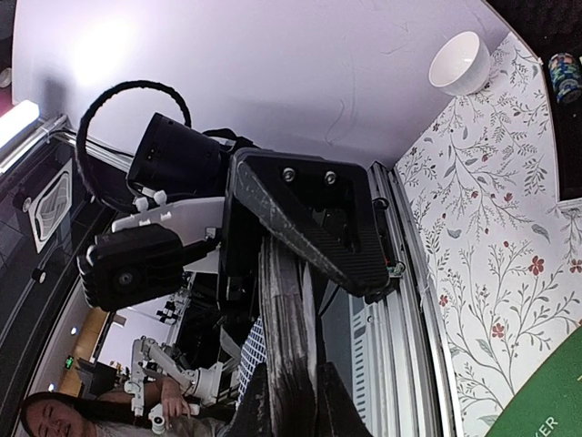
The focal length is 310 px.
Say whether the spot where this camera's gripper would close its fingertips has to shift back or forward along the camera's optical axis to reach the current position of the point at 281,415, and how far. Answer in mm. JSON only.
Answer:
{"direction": "back", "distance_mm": 30}

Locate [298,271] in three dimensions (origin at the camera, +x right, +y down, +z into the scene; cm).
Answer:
(0.2, 1.9, 10.6)

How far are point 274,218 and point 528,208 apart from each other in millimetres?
312

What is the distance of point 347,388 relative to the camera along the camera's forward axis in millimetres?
418

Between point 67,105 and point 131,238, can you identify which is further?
point 67,105

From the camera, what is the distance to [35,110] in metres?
0.489

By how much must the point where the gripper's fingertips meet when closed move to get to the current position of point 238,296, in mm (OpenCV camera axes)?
(-33, -6, 83)

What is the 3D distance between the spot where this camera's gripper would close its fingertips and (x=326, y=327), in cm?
49.3

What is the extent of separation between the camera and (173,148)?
20.2 cm

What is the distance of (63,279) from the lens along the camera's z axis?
3669 mm

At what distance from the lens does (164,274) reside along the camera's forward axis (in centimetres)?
14.9

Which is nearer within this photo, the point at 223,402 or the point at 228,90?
the point at 228,90

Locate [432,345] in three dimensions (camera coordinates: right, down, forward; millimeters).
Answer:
(169, 155, 327)

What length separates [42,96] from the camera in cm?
57.6

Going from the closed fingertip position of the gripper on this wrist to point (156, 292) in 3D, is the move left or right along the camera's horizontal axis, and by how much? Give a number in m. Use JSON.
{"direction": "left", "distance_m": 0.073}

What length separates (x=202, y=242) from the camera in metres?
0.172

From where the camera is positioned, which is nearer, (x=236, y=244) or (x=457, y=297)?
(x=236, y=244)

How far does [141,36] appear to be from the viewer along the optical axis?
1.626ft

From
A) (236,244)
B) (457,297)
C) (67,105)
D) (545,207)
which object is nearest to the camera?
(236,244)

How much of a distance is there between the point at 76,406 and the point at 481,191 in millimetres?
1176

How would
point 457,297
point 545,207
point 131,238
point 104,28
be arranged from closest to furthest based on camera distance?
point 131,238, point 545,207, point 457,297, point 104,28

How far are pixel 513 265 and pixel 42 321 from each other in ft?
16.467

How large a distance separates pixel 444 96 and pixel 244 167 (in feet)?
1.817

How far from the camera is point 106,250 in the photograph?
0.124 m

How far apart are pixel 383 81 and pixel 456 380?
50.9 centimetres

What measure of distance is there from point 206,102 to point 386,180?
400 mm

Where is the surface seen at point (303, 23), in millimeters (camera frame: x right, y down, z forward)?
(19, -343, 477)
